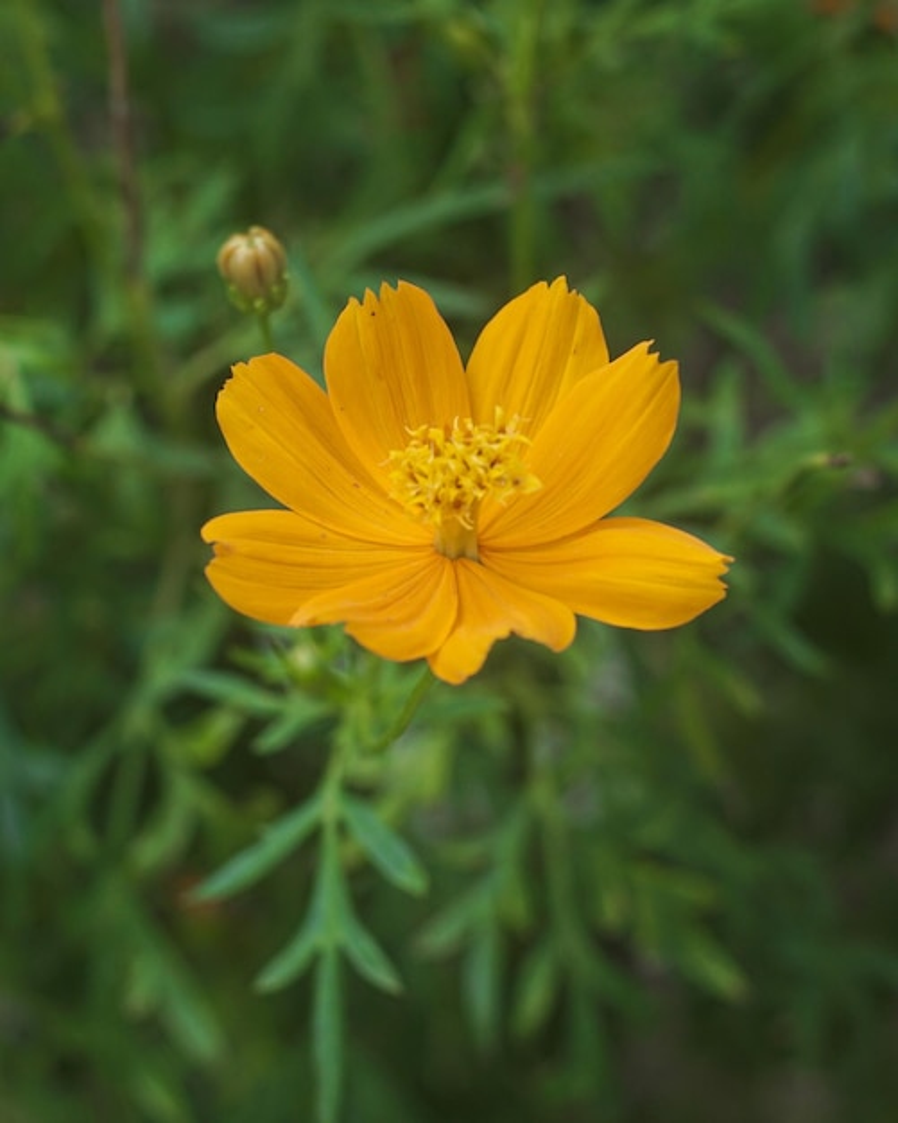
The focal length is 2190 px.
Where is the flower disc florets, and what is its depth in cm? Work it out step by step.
Location: (459, 476)
Endpoints: (407, 510), (522, 435)
Span in the image = √((522 − 407)² + (510 − 435)²) = 137 px
Actual span ≈ 1.4 cm
Distance from the camera = focal length × actual span ÷ span in the image = 2190 × 1.4 ÷ 137 = 22.4 cm
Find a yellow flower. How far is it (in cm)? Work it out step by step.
Location: (457, 483)
Endpoints: (214, 519), (730, 558)
Span in the image = √((730 − 214)² + (558 − 519)²) = 517 px
Actual span ≈ 5.3 cm
Distance from the camera = focal length × actual span ÷ span in the image = 2190 × 5.3 ÷ 517 = 22.5 cm
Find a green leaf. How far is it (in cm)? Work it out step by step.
Location: (260, 854)
Endpoints: (192, 899), (319, 806)
Span in the image = √((319 − 192)² + (899 − 806)²) = 157 px
Actual span ≈ 1.8 cm
Distance from the camera = focal length × actual span ÷ span in the image = 2190 × 1.8 ÷ 157 = 25.1 cm
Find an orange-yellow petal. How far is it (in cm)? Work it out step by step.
Location: (622, 573)
Endpoints: (484, 564), (725, 585)
Span in the image = √((725 − 484)² + (585 − 564)²) = 242 px
Actual span ≈ 2.3 cm
Distance from the camera = focal length × actual span ÷ span in the image = 2190 × 2.3 ÷ 242 = 20.8 cm
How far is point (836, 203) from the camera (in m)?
0.326
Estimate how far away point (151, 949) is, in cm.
30.3
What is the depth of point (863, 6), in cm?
31.8
